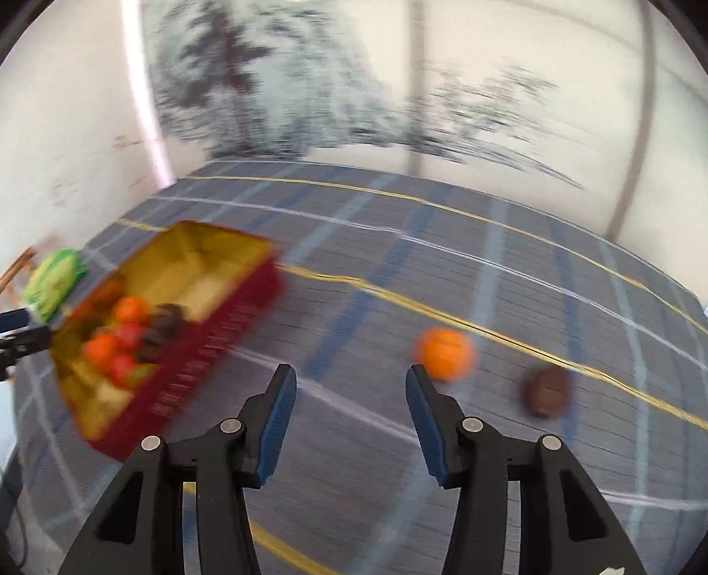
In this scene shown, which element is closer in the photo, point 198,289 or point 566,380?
point 566,380

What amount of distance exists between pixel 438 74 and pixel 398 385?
584mm

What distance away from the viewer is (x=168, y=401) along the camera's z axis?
6.30 inches

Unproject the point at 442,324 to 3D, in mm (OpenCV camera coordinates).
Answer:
(77, 31, 235)

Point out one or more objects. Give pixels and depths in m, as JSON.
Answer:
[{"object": "brown fruit", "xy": [548, 391], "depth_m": 0.154}, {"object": "loose orange", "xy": [446, 351], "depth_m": 0.173}]

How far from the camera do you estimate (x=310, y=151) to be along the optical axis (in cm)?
67.6

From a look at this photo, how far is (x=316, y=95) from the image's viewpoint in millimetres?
562

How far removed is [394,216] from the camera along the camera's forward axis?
376 millimetres

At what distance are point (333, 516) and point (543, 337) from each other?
0.228 metres

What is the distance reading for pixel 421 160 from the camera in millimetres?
586

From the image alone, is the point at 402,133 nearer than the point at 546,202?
No

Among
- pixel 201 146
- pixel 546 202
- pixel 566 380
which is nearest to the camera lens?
pixel 566 380

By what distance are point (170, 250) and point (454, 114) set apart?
22.64 inches

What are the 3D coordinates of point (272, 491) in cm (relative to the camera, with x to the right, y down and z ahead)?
(-5.1, 12.7, 13.7)

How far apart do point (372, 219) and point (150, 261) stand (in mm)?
295

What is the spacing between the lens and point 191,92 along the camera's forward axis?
0.631 m

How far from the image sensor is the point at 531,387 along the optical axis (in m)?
0.163

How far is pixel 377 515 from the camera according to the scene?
0.126 meters
